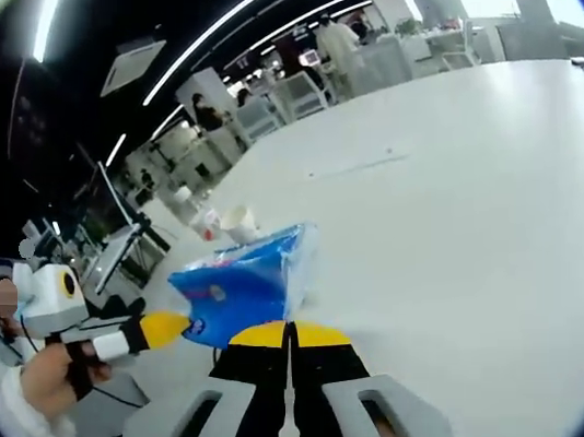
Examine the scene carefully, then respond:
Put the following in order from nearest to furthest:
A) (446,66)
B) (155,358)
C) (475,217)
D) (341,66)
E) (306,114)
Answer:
(475,217) < (155,358) < (446,66) < (341,66) < (306,114)

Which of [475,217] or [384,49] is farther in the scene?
[384,49]

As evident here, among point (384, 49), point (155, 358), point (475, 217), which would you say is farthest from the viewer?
point (384, 49)

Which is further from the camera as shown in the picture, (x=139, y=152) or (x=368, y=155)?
(x=139, y=152)

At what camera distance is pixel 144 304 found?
1.736 ft

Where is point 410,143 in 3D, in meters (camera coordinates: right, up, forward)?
(0.261, 0.163, 0.440)

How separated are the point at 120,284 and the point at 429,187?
2015mm

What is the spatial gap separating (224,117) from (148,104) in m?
2.395

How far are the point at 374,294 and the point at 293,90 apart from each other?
110.76 inches

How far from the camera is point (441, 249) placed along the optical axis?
0.244 m

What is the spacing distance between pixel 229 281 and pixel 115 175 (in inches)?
217.29

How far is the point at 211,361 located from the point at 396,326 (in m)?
0.271

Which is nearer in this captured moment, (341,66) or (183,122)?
(341,66)

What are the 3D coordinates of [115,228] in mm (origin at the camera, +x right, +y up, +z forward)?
(-659, -40, 681)

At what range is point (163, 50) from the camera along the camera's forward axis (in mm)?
2719

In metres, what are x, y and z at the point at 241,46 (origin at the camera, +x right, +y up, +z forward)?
(-1.092, 3.832, 4.004)

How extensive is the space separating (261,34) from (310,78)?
3.104 meters

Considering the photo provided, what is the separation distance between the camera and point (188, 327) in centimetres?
18.3

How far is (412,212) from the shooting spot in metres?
0.312

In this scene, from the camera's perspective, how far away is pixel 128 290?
4.826ft

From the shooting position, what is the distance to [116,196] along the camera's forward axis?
1.832 ft

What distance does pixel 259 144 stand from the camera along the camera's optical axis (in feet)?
3.624

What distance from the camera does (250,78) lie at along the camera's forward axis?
310.8 centimetres
